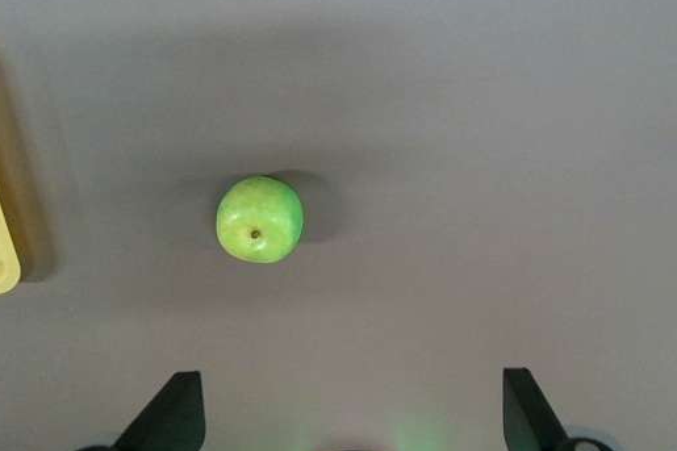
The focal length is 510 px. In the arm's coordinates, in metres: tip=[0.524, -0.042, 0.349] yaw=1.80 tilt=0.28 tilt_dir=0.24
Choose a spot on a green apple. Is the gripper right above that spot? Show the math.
Green apple: at (259, 212)
Going straight down, the gripper lands at: (369, 114)
Offset right in the image ~ -0.099 m
Offset up in the image ~ -0.071 m
Image right, in the arm's axes = (cos(yaw), sin(yaw)) = (cos(1.80), sin(1.80)) = (-0.227, 0.974)
Image up, in the arm's axes = (-sin(yaw), cos(yaw)) = (-0.974, -0.227)
Move = offset right * image right + offset up * image up = -0.099 * (-0.227, 0.974) + (-0.071) * (-0.974, -0.227) = (0.092, -0.080) m
New position = tip + move = (0.524, -0.042) + (0.092, -0.080) = (0.616, -0.122) m
Distance to move = sqrt(0.092**2 + (-0.080)**2) = 0.122 m
Lined up (within 0.02 m)? 0.122 >= 0.02, so no
